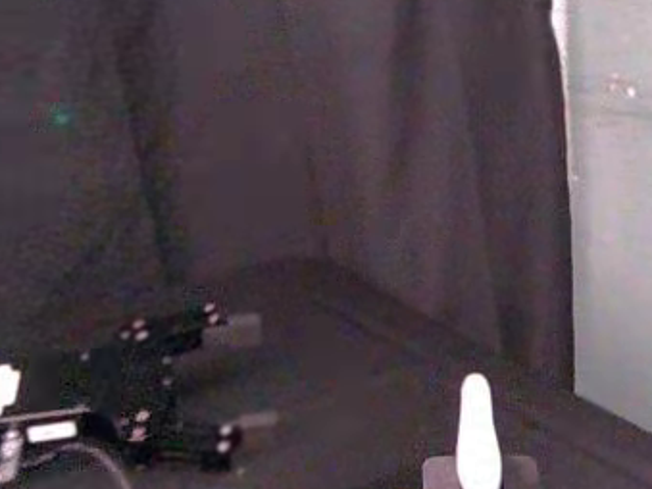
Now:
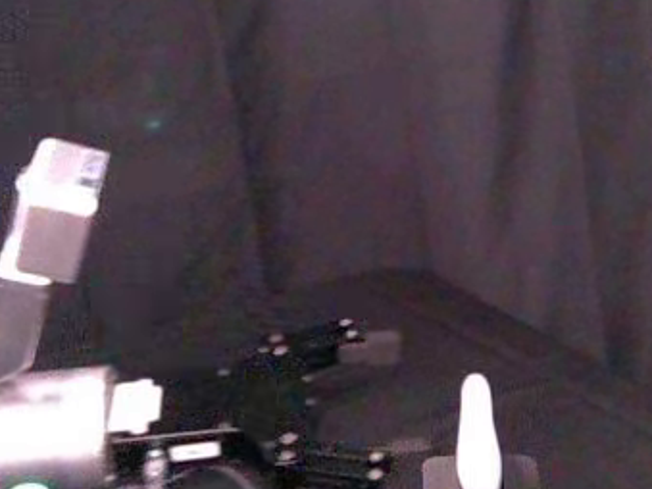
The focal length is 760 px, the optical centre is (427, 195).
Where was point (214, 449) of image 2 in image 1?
[70, 429]
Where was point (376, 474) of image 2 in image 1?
[223, 446]
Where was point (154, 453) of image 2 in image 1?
[10, 434]
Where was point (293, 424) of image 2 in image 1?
[147, 402]
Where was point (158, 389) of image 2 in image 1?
[16, 374]
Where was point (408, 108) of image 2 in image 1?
[302, 100]
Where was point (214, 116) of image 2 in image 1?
[105, 108]
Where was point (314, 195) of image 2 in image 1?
[210, 185]
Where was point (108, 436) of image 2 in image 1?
out of view
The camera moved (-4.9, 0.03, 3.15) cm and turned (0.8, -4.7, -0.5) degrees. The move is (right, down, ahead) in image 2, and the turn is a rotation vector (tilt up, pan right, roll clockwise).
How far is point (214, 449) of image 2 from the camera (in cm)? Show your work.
Match in image 1: (70, 429)
Lens distortion: small
Without the rotation = (70, 429) rotated by (-0.8, 4.7, 0.5) degrees = (140, 430)
Disparity in x = 140 - 214 = -74 px
Pixels from centre = 140 - 427 = -287 px
Depth = (focal length * move right - pixels from centre * move ahead) / disparity = (760 * (-4.9) - (-287) * 3.15) / (-74) = (-3724 - (-904.05)) / (-74) = -2819.95 / (-74) = 38.1 cm
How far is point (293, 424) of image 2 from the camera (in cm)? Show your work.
Match in image 1: (147, 402)
Lens distortion: small
Without the rotation = (147, 402) rotated by (-0.8, 4.7, 0.5) degrees = (213, 406)
Disparity in x = 213 - 293 = -80 px
Pixels from centre = 213 - 427 = -214 px
Depth = (focal length * move right - pixels from centre * move ahead) / disparity = (760 * (-4.9) - (-214) * 3.15) / (-80) = (-3724 - (-674.1)) / (-80) = -3049.9 / (-80) = 38.1 cm
